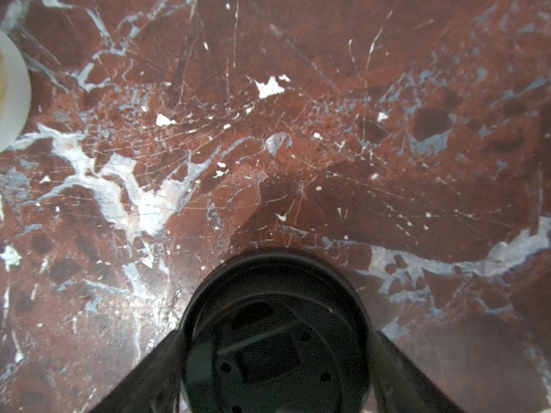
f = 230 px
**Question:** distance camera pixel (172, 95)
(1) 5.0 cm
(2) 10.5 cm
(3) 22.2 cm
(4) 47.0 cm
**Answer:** (2) 10.5 cm

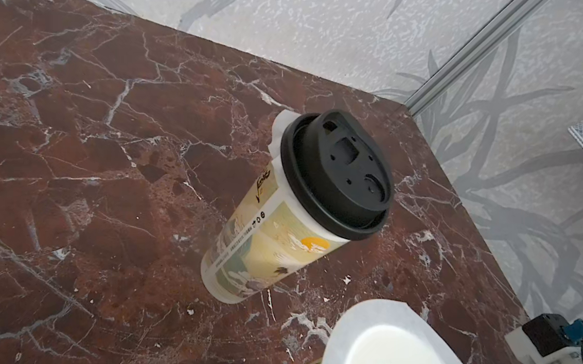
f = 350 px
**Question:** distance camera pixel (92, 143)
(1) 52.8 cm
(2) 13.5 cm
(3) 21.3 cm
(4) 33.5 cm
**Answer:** (4) 33.5 cm

